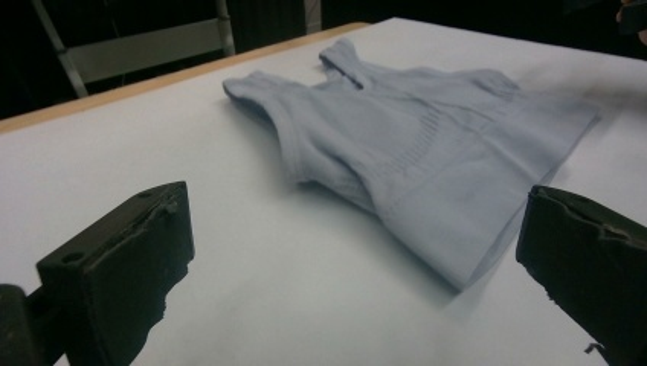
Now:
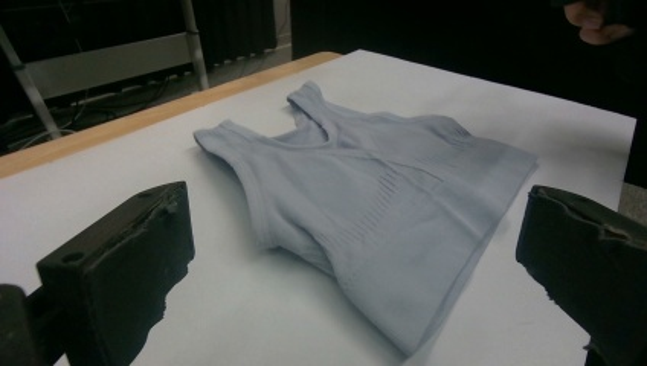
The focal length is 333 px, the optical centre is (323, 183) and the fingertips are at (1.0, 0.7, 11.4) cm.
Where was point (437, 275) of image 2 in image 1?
[489, 213]
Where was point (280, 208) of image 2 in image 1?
[313, 139]
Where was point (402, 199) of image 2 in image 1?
[447, 137]
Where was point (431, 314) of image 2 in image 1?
[484, 251]
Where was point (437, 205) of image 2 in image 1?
[487, 144]
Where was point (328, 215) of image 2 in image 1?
[366, 149]
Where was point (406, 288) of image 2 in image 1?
[455, 221]
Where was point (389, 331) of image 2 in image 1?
[437, 262]
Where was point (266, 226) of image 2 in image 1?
[298, 156]
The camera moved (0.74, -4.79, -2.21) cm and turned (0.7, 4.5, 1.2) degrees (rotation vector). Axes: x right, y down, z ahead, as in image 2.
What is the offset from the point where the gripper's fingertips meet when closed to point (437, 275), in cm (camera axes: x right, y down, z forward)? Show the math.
Same point in image 1: (489, 213)
Lens distortion: small
With the camera's turn undone = (489, 213) rotated by (-0.7, -4.5, -1.2) degrees = (458, 213)
Parallax in y = 213 - 275 = -62 px
Pixels from centre = 213 - 183 = 30 px
Depth = (focal length · move down - pixels from centre · move ahead) / parallax = (333 · (-4.79) - 30 · (-2.21)) / (-62) = (-1595.07 - (-66.3)) / (-62) = -1528.77 / (-62) = 24.7 cm
Right of the camera = (x - centre x) · depth / focal length = (437 - 323) · 24.7 / 333 = 8.5 cm
Down from the camera = (y - centre y) · depth / focal length = (275 - 183) · 24.7 / 333 = 6.8 cm
Offset = (right, down, depth) - fingertips = (8.5, 6.8, 24.7) - (1.0, 0.7, 11.4) = (7.5, 6.1, 13.3) cm
Would closing now pinch that exact spot? no
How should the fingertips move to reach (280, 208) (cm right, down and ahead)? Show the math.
Same point in image 1: (313, 139)
Lens distortion: small
With the camera's turn undone = (313, 139) rotated by (-0.7, -4.5, -1.2) degrees = (286, 143)
Parallax in y = 143 - 208 = -65 px
Pixels from centre = 143 - 183 = -40 px
Depth = (focal length · move down - pixels from centre · move ahead) / parallax = (333 · (-4.79) - (-40) · (-2.21)) / (-65) = (-1595.07 - 88.4) / (-65) = -1683.47 / (-65) = 25.9 cm
Right of the camera = (x - centre x) · depth / focal length = (280 - 323) · 25.9 / 333 = -3.3 cm
Down from the camera = (y - centre y) · depth / focal length = (208 - 183) · 25.9 / 333 = 1.9 cm
Offset = (right, down, depth) - fingertips = (-3.3, 1.9, 25.9) - (1.0, 0.7, 11.4) = (-4.3, 1.2, 14.5) cm
Would closing now pinch that exact spot? no
